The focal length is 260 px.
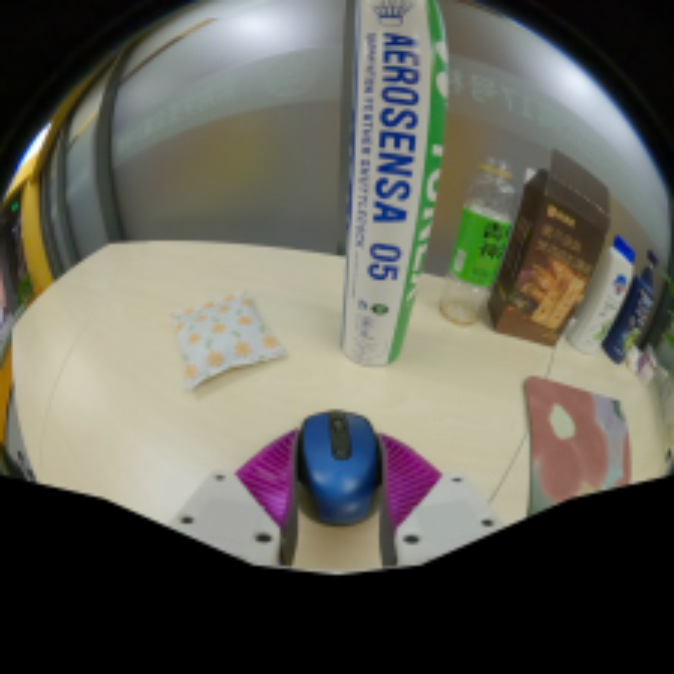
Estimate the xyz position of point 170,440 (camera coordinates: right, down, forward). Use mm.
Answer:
(-150, 94, 187)

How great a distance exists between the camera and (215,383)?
238mm

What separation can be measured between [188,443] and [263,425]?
0.237 ft

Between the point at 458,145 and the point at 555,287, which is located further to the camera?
the point at 458,145

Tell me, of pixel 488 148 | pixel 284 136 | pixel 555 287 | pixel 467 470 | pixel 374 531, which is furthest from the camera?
pixel 284 136

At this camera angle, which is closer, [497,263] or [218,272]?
[497,263]

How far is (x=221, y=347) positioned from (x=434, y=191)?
0.23 metres

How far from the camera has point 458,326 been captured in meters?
0.31

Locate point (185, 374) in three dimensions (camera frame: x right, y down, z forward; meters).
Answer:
(-0.148, 0.037, 0.223)

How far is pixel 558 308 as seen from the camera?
0.25 metres

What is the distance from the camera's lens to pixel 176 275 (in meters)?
0.40

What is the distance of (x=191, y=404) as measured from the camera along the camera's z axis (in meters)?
0.22

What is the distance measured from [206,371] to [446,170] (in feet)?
1.56

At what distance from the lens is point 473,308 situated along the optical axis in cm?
29.5

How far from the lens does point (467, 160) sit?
1.111 feet

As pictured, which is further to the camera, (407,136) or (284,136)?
(284,136)

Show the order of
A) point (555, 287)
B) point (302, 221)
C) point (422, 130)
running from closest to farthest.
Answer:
point (422, 130), point (555, 287), point (302, 221)

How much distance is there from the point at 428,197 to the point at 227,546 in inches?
8.20

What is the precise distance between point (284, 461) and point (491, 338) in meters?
0.29

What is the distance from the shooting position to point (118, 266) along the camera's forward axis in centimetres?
44.7

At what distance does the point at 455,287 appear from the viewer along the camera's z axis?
291 millimetres

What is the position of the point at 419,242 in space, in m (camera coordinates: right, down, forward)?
(0.060, -0.068, 0.176)

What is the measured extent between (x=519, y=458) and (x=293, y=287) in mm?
347
